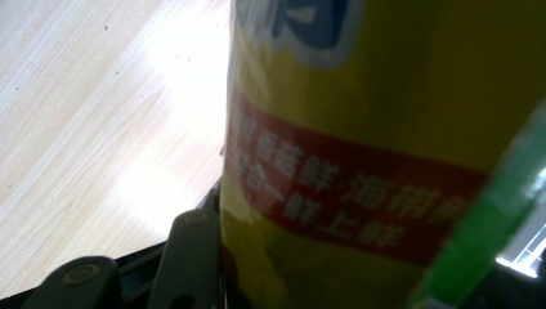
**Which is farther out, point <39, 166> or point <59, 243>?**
point <59, 243>

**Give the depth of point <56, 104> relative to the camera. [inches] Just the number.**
8

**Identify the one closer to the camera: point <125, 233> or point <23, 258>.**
point <23, 258>

